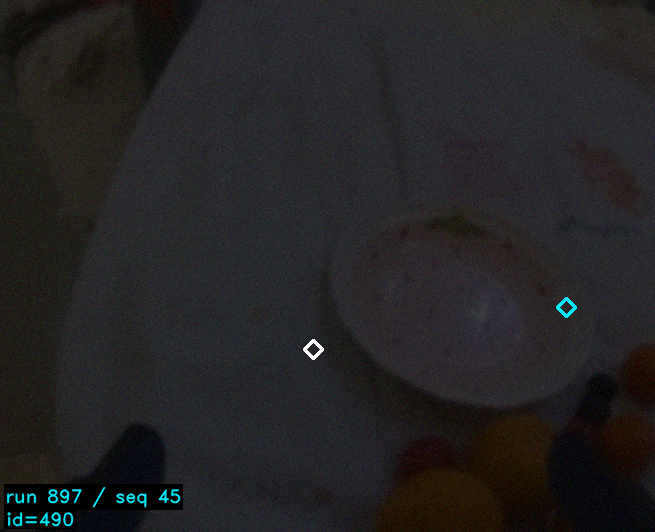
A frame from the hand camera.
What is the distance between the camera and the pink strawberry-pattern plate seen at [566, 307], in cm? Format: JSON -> {"answer_cm": 31.7}
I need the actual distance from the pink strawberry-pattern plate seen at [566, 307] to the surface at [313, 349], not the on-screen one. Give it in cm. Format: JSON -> {"answer_cm": 19.9}
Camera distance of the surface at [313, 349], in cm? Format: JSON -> {"answer_cm": 27.9}
